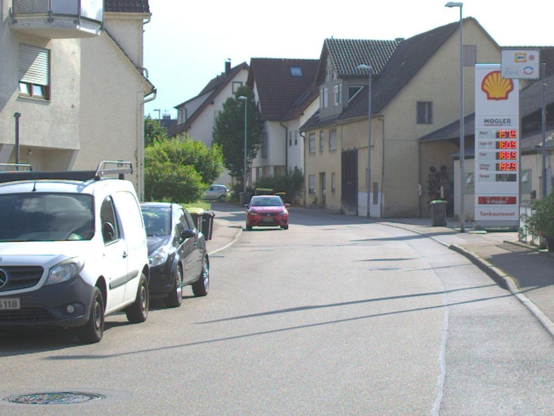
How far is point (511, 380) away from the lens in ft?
44.3

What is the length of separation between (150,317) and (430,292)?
722 centimetres

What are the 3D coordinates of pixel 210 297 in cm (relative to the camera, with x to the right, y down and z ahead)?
(-104, 139, 2488)

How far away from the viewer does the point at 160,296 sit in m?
20.0

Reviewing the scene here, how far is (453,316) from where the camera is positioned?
20.3 metres

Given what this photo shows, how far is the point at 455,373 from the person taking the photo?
14.0 metres

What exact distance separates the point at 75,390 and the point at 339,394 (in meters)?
2.14

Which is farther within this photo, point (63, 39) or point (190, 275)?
point (63, 39)

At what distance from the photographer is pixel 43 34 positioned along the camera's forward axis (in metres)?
40.3

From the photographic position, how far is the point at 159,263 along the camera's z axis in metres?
19.7

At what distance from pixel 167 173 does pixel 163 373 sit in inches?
2060

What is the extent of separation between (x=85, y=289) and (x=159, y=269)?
11.5ft

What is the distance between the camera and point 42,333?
16842mm

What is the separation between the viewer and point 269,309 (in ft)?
72.1

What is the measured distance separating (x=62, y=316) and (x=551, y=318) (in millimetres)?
6276

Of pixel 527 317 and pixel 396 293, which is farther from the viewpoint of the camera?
pixel 396 293

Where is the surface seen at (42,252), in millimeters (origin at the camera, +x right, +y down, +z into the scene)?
(-2464, 463, 16765)

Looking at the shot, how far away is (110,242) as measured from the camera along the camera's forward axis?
17.3 meters

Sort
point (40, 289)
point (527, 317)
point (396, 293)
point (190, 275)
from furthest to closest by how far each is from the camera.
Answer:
point (396, 293) > point (190, 275) > point (527, 317) > point (40, 289)

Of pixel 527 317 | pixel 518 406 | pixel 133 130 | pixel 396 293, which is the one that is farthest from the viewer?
pixel 133 130

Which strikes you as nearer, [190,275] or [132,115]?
[190,275]

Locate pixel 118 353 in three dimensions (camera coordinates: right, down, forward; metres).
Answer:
(-1.58, 1.44, 15.95)

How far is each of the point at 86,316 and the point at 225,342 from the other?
1556mm
